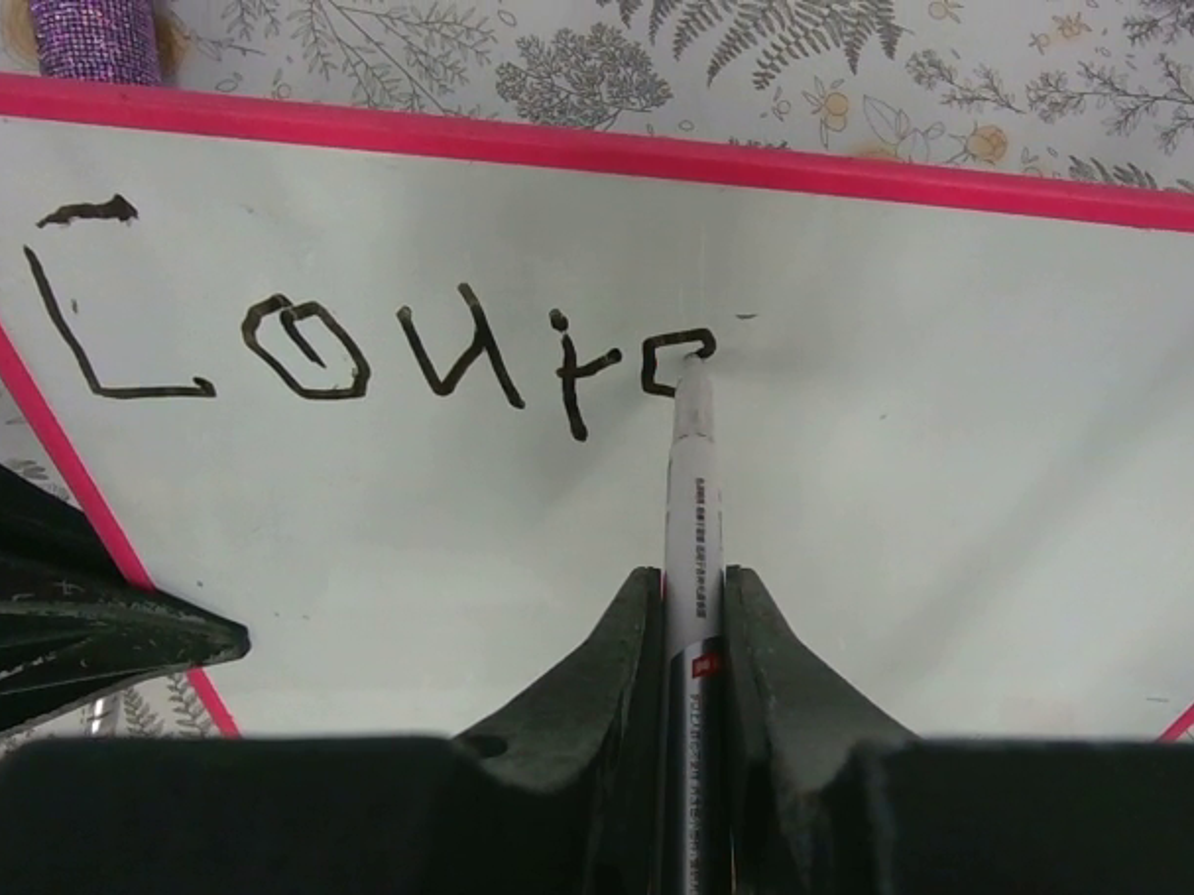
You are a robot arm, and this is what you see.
> If the marker @ (693, 880) tows the lettering @ (276, 305) behind it, which way is the pair heading in the image, right or left?
Right.
> Taking image rows numbered from the top, is the row of the lettering @ (276, 305) minus the row of the marker @ (693, 880) negative or positive?
Negative.
> The arm sets a ruler down so it separates the lettering @ (276, 305) from the marker @ (693, 880). Which side of the ruler is the marker @ (693, 880) on in the image, left or right?
Right.
> If y coordinates were measured upward from the bottom edge of the photo, which of the marker @ (693, 880) or the lettering @ (276, 305) would have the smaller y?
The marker.
